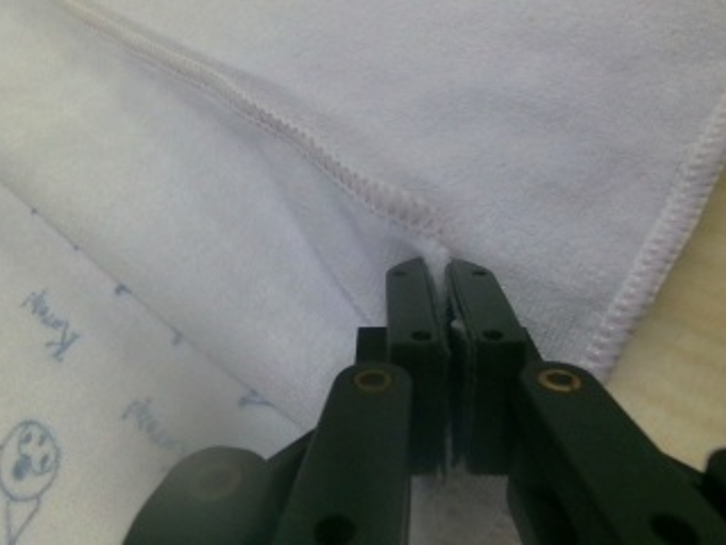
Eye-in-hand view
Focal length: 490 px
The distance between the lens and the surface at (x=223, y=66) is 189mm.
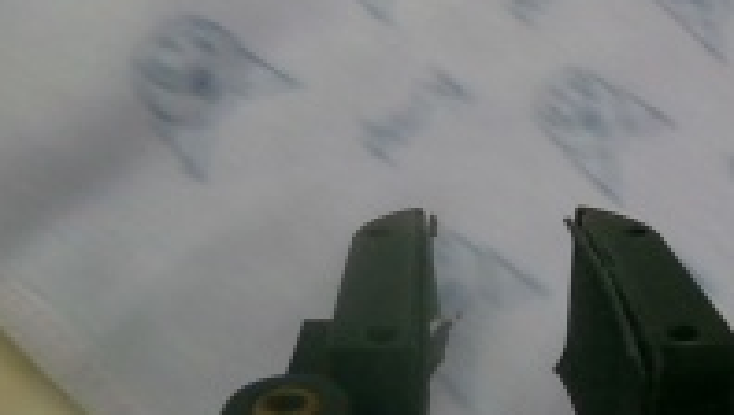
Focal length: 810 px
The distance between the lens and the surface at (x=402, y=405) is 76mm.
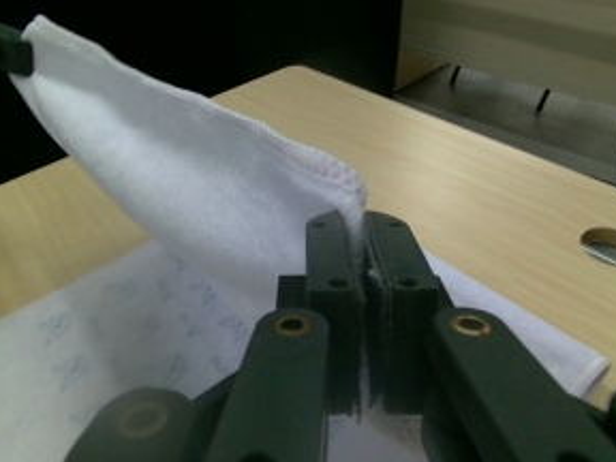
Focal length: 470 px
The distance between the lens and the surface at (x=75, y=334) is 389mm.
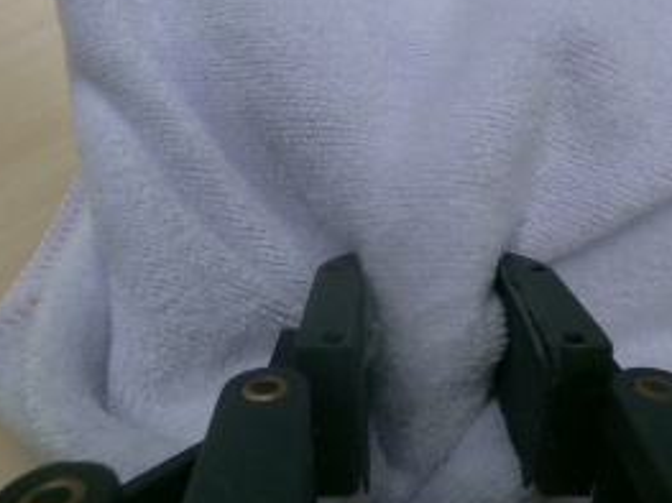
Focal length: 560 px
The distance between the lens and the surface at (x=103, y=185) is 108mm.
